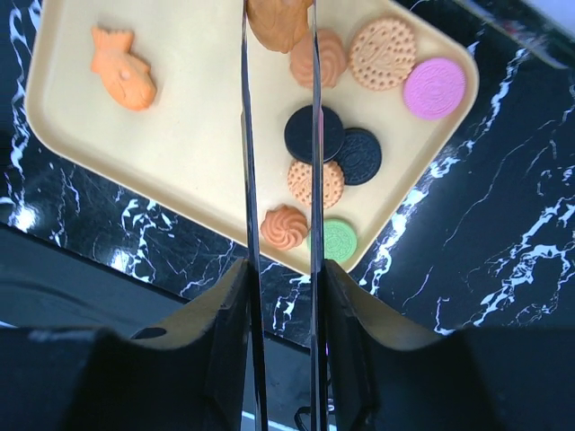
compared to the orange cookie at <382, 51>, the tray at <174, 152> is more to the left in this shot.
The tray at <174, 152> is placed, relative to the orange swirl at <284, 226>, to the left in this shot.
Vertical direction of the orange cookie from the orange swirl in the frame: up
